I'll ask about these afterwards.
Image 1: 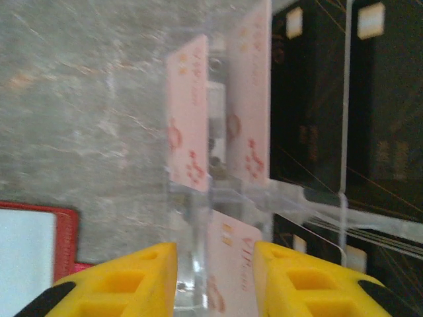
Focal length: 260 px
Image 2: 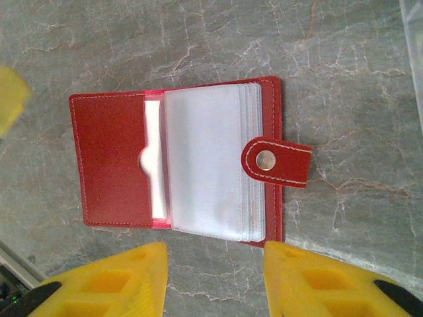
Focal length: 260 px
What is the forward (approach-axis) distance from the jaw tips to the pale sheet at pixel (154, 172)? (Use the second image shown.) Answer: Estimated 93 mm.
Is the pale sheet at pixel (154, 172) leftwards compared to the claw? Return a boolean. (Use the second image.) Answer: true
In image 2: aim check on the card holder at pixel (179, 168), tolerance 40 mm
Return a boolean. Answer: true
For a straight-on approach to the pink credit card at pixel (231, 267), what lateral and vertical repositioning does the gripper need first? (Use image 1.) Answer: The move is 9 mm right and 41 mm down.
